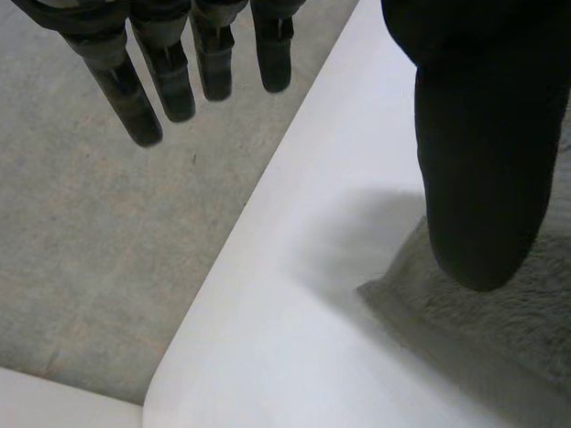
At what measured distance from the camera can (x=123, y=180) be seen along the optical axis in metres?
0.49

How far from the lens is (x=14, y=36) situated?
428 mm

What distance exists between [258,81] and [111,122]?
0.707 ft

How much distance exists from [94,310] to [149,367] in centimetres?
12.0

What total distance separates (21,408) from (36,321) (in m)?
0.11

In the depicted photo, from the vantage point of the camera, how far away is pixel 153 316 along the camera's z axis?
0.53 m

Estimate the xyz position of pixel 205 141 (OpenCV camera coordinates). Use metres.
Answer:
(-0.115, -0.105, 0.522)

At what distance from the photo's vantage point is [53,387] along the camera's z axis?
46.2 centimetres

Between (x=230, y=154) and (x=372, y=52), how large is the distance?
0.24 m

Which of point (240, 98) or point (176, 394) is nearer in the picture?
point (176, 394)

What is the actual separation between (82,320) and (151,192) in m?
0.20

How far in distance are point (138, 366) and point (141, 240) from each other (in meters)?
0.19

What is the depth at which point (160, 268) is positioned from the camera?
521mm

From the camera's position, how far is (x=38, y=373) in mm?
480

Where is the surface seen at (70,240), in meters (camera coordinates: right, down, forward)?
(-0.287, 0.035, 0.475)

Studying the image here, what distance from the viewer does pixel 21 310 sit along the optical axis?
0.46m

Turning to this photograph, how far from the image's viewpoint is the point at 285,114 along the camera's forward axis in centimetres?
55.8

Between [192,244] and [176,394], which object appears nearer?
[176,394]

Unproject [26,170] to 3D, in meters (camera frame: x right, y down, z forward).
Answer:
(-0.326, -0.054, 0.448)

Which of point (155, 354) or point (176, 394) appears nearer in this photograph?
point (176, 394)

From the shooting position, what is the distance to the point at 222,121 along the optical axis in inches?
20.73
